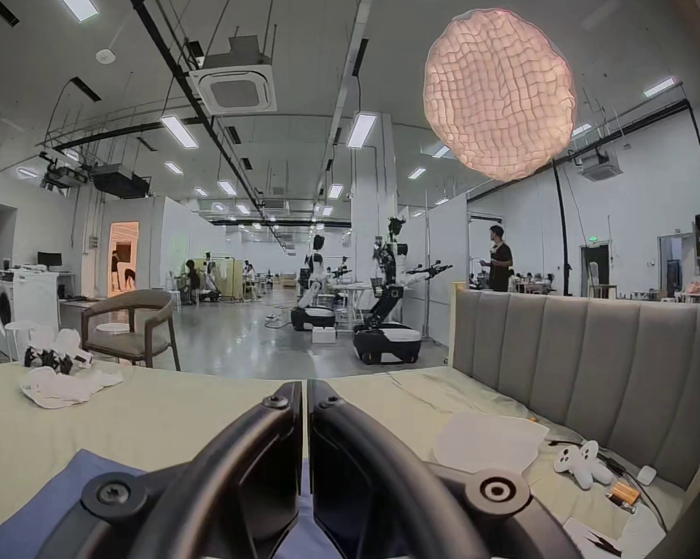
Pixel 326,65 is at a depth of 4.1 m.
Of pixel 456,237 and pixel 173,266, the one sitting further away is pixel 173,266.
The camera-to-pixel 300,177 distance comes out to 7.9 m.
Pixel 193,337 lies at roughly 3.4 m from the camera.
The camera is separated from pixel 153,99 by 3.9 m.
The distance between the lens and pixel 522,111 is 0.9 m.
